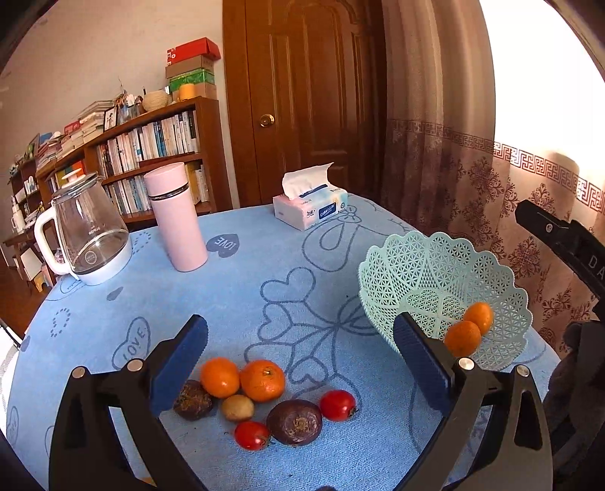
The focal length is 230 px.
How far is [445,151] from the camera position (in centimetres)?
73.6

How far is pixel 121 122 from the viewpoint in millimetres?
805

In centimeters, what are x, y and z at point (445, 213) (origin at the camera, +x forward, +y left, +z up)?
(81.8, -59.9, 14.8)

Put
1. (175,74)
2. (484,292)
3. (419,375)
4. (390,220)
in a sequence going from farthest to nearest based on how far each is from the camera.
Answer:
(175,74), (390,220), (484,292), (419,375)

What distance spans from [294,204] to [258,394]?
1.069 feet

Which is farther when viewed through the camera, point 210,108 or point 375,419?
point 210,108

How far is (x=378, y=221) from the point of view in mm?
438

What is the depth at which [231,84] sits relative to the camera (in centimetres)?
93.6

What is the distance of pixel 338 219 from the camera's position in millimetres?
456

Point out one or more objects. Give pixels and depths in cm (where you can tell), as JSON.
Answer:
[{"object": "tissue pack", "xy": [310, 206], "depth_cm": 41.5}, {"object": "glass kettle", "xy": [89, 234]}, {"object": "pink flask", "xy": [176, 217], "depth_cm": 29.6}, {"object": "small brown fruit", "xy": [237, 407], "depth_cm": 15.2}, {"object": "round table", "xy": [114, 302], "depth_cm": 26.7}]

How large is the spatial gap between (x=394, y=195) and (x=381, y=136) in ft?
1.275

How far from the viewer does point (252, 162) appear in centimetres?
116.6

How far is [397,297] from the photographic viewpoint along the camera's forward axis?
0.267 m

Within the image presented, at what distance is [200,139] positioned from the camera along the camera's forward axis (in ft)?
2.906

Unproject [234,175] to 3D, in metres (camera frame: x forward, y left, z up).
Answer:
(1.203, 0.365, 0.404)

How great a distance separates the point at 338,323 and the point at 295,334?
49 millimetres

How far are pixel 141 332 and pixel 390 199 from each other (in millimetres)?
1051

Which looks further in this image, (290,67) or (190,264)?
(290,67)
